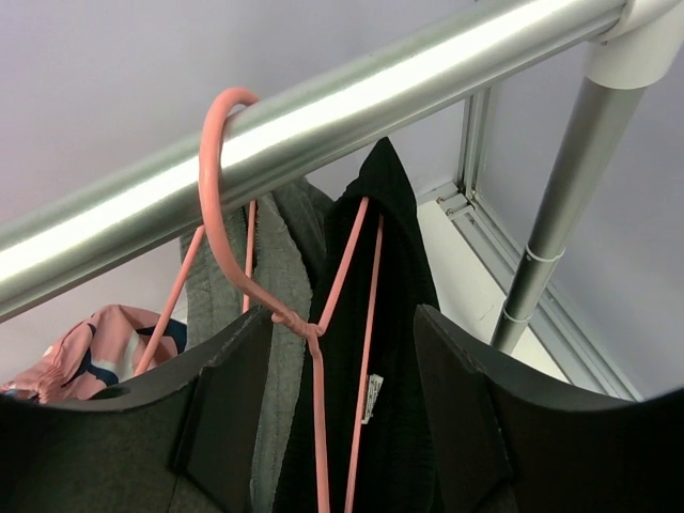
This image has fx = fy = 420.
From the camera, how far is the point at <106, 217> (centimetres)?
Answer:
9.2
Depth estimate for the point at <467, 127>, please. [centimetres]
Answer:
63.2
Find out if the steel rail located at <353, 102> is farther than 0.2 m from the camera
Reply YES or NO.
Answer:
NO.
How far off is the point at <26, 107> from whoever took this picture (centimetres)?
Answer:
36.8
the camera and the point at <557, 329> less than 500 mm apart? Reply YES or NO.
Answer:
NO.
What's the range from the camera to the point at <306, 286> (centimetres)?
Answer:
29.4
